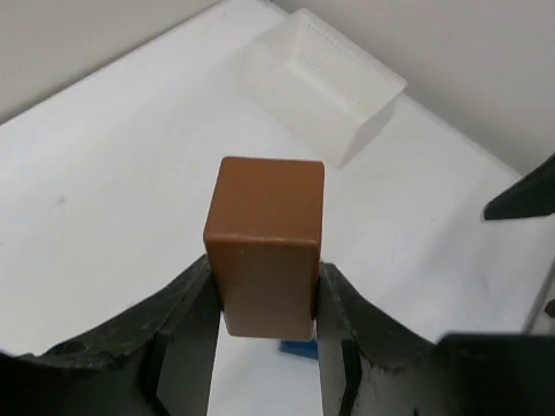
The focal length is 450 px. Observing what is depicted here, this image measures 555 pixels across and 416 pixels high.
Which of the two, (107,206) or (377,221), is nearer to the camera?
(107,206)

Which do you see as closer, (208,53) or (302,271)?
(302,271)

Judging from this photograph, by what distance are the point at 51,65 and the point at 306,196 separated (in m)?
0.612

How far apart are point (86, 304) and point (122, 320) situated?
451mm

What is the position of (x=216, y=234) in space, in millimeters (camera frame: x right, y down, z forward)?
(-15, 7, 113)

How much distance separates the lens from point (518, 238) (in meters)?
0.659

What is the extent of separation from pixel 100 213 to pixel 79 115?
163 mm

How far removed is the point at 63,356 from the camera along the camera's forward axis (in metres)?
0.067

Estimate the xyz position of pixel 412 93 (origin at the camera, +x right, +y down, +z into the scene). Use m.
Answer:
(0.247, -0.210, 0.823)

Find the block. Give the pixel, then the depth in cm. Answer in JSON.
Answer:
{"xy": [263, 243], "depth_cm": 11.2}

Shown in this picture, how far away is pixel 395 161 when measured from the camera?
0.693 metres

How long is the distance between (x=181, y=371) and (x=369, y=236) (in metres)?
0.541

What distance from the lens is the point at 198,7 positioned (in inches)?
30.71

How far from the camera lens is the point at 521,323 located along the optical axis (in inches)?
23.03

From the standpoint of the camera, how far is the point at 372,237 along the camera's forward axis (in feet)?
2.011

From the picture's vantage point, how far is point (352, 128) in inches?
23.31

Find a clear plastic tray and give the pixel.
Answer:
(320,83)

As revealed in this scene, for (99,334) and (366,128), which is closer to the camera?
(99,334)

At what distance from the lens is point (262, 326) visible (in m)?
0.149
